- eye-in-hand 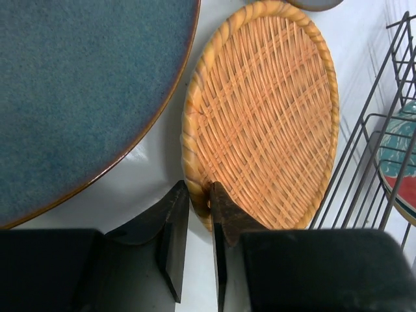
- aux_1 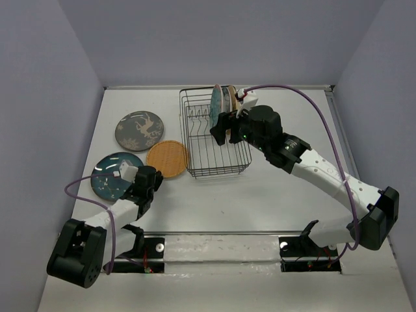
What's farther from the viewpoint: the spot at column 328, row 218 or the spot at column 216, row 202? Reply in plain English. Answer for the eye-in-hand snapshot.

That's the spot at column 328, row 218.

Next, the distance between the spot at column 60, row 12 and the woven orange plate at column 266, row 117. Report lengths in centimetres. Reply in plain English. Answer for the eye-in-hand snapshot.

Estimated: 13.6 centimeters.

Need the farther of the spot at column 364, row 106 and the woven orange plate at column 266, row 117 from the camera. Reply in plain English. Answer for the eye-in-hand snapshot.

It would be the spot at column 364, row 106.

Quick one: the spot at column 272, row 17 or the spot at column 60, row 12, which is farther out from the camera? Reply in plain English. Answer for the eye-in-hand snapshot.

The spot at column 272, row 17, I'd say.

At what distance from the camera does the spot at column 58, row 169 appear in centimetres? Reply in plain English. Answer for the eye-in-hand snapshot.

It's about 9.3 centimeters away.

